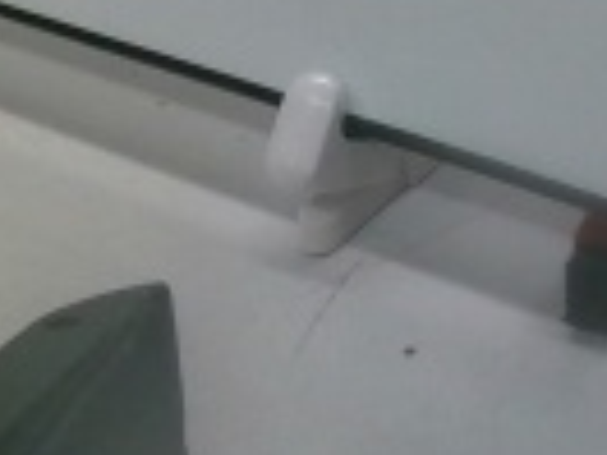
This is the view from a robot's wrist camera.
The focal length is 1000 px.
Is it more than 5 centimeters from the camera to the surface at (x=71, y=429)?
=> Yes
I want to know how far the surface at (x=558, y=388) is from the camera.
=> ~16.8 centimeters
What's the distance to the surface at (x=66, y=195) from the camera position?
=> ~23.4 centimeters
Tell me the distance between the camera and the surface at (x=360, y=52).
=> ~18.9 centimeters
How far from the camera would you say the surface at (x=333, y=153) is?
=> ~19.1 centimeters
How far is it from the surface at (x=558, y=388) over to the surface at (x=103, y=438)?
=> ~10.5 centimeters
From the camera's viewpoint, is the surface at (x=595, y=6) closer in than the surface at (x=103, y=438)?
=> No
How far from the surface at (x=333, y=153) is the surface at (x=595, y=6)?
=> ~5.6 centimeters
